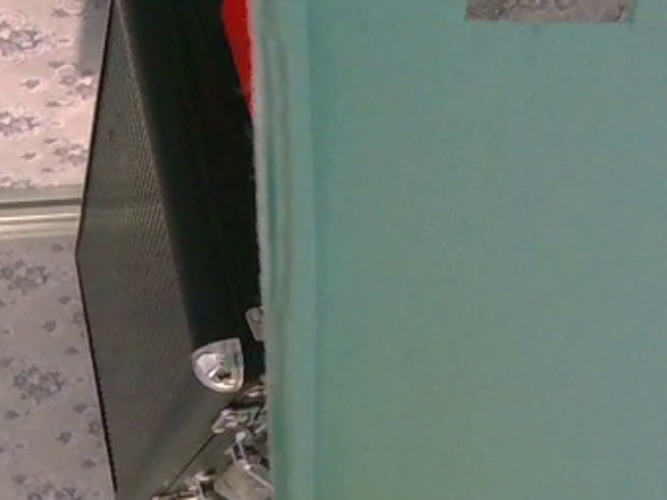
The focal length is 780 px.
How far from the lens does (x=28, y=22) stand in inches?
22.62

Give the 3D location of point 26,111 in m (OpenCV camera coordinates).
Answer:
(-0.269, -0.121, 0.671)

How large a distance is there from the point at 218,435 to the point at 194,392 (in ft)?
0.18

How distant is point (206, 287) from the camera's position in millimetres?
279

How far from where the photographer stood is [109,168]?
15.71 inches

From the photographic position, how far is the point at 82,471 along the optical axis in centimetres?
71.9

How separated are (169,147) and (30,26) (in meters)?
0.34

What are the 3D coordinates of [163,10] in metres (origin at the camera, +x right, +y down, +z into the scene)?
(-0.072, -0.101, 0.330)

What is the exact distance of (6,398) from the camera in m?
0.72

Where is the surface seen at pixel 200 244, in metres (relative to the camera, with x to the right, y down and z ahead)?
(-0.049, -0.002, 0.286)

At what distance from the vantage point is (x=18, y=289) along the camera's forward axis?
775mm

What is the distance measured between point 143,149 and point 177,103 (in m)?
0.03

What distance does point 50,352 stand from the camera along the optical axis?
0.76m

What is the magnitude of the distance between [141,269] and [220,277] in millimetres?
80

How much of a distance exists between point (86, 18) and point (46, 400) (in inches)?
14.51

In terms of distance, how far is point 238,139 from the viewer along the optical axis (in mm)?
311

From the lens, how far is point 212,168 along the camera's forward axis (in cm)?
30.0
